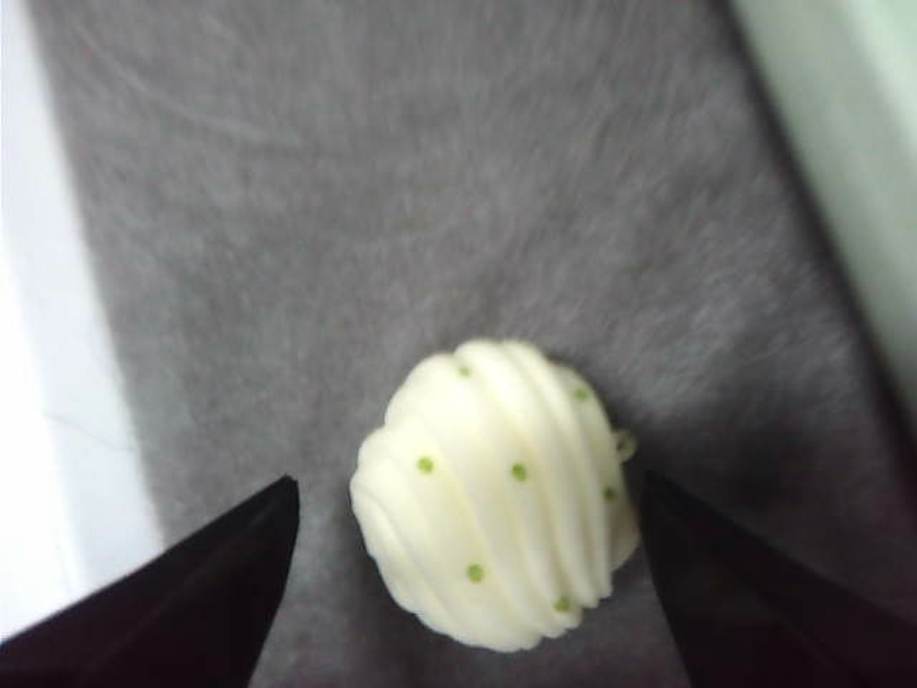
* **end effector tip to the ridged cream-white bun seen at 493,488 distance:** 1.4 centimeters
